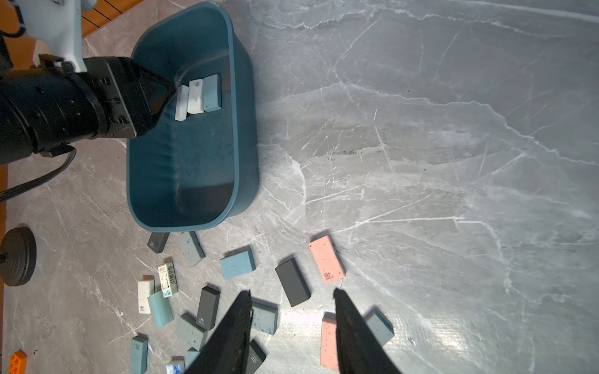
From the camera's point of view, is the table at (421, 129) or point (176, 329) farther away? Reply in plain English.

In terms of distance to the camera, between point (176, 329) and the table at (421, 129) the larger belongs to point (176, 329).

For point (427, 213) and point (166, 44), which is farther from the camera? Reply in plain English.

Measured from the camera, the farther of point (427, 213) and point (166, 44) is point (166, 44).

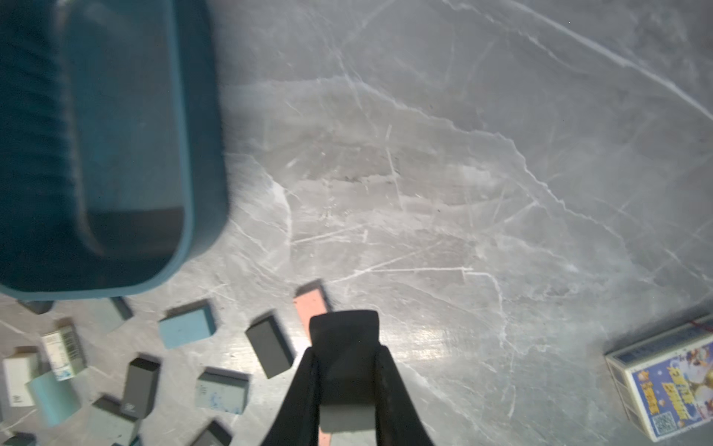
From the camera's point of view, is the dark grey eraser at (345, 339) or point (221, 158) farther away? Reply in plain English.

In terms of distance to the camera, between point (221, 158) and the dark grey eraser at (345, 339) the larger belongs to point (221, 158).

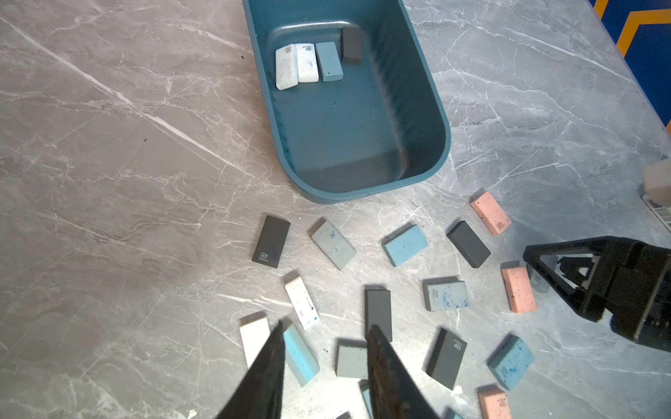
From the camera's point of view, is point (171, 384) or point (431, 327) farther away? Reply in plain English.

In terms of distance to the camera, between point (431, 327) and point (171, 384) the larger belongs to point (431, 327).

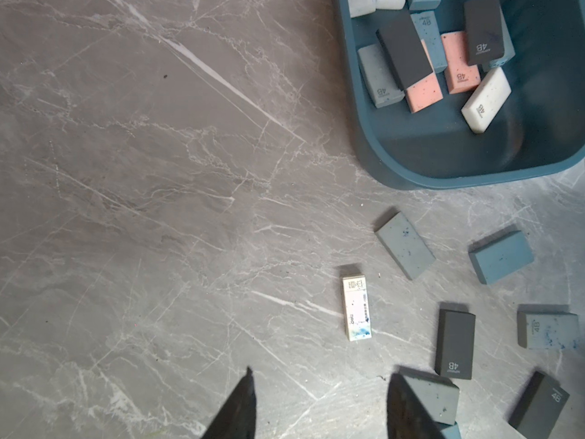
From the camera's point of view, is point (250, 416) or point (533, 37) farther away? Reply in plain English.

In terms of distance to the camera, between point (533, 37) and point (250, 416) the larger belongs to point (533, 37).

